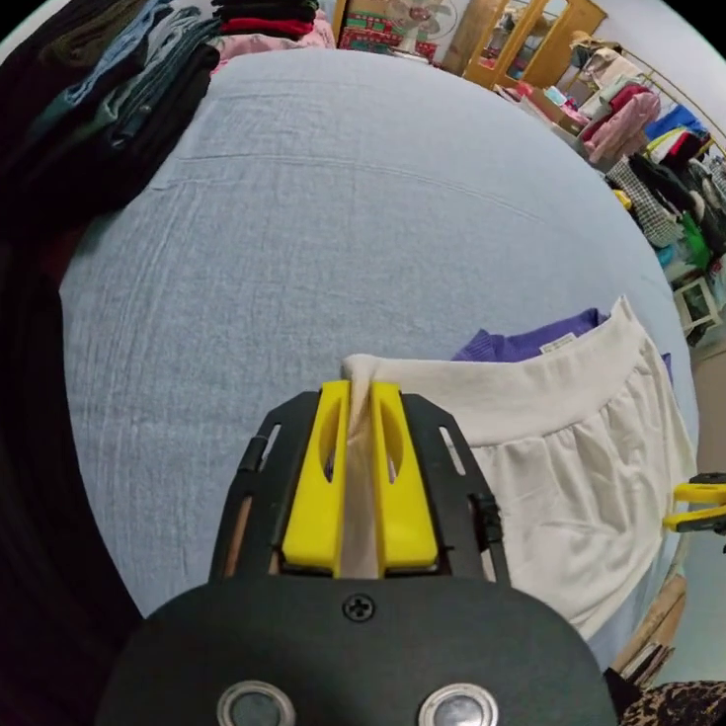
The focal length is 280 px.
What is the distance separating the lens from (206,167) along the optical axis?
215 millimetres

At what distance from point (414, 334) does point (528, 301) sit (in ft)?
0.433

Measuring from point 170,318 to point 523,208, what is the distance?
0.386 metres

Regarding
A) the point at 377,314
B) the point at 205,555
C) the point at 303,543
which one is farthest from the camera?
the point at 377,314

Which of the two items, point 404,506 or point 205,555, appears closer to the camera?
point 404,506

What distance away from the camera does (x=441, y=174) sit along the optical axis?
10.59 inches

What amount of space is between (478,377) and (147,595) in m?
0.282

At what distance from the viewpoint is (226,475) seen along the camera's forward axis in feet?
0.484

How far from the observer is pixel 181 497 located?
0.137m

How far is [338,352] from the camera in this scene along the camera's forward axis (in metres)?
0.185

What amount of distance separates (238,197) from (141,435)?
8.14 inches

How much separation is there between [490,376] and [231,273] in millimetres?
203

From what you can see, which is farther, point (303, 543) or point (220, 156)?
point (220, 156)

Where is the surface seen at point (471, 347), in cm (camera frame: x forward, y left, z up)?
(20.2, -8.2, 1.3)

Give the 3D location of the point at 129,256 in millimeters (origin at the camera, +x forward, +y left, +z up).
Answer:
(174, 192, 94)

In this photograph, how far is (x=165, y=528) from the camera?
0.418 feet

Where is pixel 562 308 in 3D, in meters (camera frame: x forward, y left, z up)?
(0.247, -0.208, 0.061)

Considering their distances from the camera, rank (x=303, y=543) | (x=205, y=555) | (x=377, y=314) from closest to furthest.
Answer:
(x=303, y=543), (x=205, y=555), (x=377, y=314)

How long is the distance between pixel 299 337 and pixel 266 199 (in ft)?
0.450

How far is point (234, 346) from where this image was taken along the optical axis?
17.2cm

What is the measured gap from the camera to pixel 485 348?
20.2cm

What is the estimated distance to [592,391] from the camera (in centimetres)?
20.7

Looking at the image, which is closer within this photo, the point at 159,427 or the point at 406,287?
the point at 159,427
